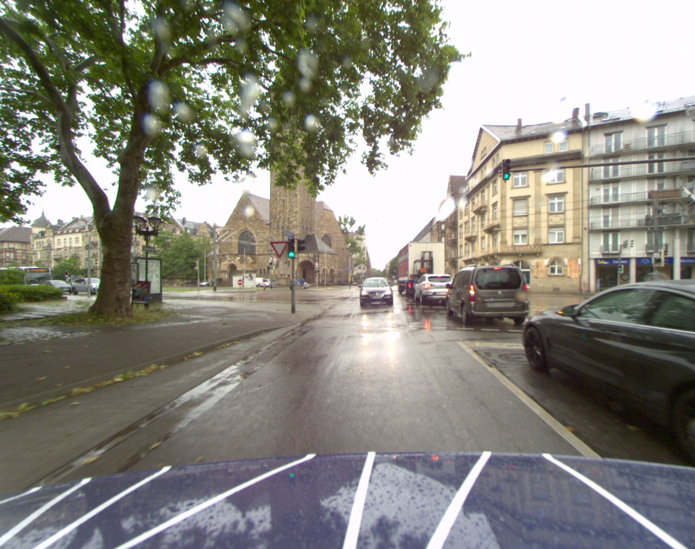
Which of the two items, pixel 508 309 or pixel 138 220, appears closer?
pixel 508 309

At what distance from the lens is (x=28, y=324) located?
11345 millimetres

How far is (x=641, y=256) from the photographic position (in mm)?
34451

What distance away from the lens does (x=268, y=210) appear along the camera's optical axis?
7840cm

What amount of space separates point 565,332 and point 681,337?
118 centimetres

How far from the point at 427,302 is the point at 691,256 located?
3635 centimetres

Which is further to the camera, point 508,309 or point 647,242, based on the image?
point 647,242

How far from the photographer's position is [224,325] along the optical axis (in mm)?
11714

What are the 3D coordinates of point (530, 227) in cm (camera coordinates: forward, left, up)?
(3968, -2222, 572)

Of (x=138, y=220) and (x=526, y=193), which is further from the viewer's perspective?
(x=526, y=193)

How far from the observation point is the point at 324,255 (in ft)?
224

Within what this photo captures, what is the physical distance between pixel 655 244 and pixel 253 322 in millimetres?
41659

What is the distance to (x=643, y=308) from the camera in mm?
3060

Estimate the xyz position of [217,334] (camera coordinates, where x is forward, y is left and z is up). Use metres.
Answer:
(9.56, 3.49, -1.64)

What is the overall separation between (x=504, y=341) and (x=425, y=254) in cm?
1531

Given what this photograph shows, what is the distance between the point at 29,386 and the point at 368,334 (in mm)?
6866

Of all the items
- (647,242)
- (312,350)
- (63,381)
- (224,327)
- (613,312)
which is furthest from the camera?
(647,242)

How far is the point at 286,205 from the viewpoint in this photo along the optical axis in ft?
235

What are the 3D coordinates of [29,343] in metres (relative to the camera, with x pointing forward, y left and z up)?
(8.60, 7.43, -1.63)

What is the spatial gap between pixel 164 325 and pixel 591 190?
4343cm

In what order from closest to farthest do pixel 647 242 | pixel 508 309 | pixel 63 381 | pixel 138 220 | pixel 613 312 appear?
pixel 613 312 → pixel 63 381 → pixel 508 309 → pixel 138 220 → pixel 647 242

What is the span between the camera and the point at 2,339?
8.99 m

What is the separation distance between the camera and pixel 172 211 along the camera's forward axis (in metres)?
20.5
